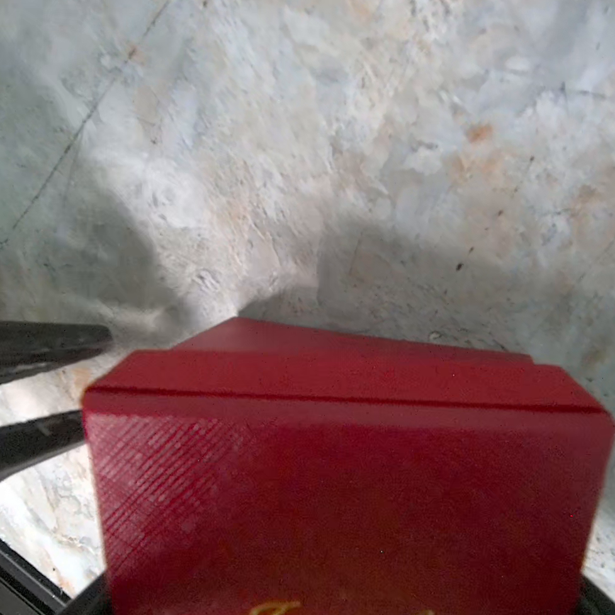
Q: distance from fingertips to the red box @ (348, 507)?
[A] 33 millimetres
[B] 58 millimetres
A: A
